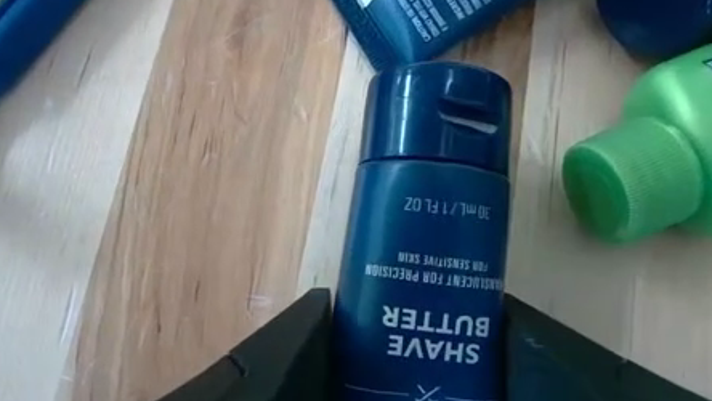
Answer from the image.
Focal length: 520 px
Query: Which is the closer of the two, the point at (515, 180) or the dark blue shave butter tube at (430, 262)?
Result: dark blue shave butter tube at (430, 262)
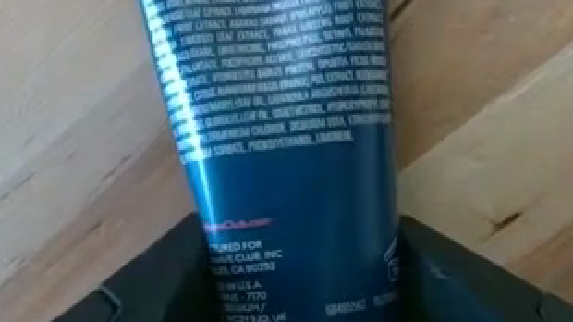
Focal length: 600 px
Query: Which is the closer of the two, the point at (459, 300) or the point at (84, 291)?
Result: point at (459, 300)
